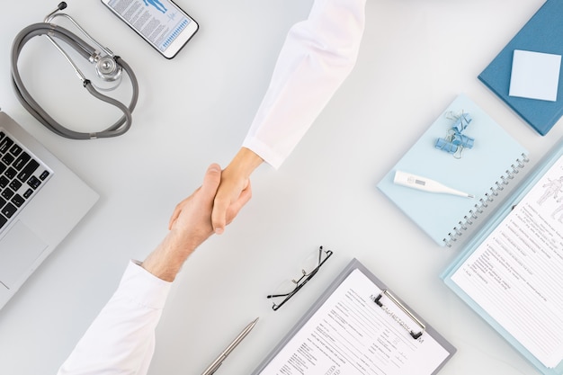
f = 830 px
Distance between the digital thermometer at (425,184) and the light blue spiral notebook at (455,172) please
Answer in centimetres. 6 centimetres.
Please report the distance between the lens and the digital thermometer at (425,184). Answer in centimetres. 138 centimetres.
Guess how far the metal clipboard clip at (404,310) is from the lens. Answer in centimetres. 138 centimetres.
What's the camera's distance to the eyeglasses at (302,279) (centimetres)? 139 centimetres.
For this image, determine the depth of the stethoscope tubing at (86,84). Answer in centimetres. 136 centimetres.
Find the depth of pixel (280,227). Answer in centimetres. 140 centimetres.
